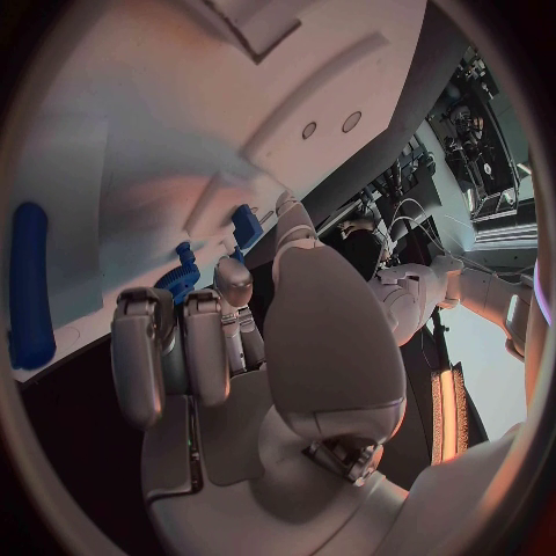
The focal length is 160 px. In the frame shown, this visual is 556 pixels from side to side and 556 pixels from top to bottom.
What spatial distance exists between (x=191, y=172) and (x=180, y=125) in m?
0.026

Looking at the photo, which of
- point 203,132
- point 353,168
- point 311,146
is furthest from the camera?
point 353,168

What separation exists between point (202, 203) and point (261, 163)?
45 mm

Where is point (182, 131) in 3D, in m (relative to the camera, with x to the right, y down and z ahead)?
(-0.039, -0.050, 0.048)

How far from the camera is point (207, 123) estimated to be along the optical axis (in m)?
0.053

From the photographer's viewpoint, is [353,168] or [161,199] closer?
[161,199]

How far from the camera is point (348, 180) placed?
28.0cm

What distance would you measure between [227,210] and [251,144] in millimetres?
48

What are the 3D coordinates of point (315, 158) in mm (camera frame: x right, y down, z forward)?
(39, -91, 128)

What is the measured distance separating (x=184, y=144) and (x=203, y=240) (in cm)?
9.7

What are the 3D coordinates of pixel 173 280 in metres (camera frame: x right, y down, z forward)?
(-0.106, 0.002, 0.143)

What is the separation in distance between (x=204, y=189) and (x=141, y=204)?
0.040 meters

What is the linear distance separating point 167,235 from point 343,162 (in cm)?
23.4

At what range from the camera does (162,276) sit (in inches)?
5.52

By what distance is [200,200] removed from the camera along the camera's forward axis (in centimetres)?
9.4

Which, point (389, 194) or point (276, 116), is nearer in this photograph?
point (276, 116)

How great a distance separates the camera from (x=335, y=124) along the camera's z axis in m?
0.094

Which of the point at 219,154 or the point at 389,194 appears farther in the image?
the point at 389,194

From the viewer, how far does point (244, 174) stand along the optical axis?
10.0cm

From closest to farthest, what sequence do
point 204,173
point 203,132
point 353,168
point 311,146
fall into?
point 203,132 < point 204,173 < point 311,146 < point 353,168

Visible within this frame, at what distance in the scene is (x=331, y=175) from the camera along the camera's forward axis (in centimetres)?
21.1

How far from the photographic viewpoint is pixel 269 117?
70 millimetres

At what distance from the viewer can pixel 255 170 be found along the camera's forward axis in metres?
0.103
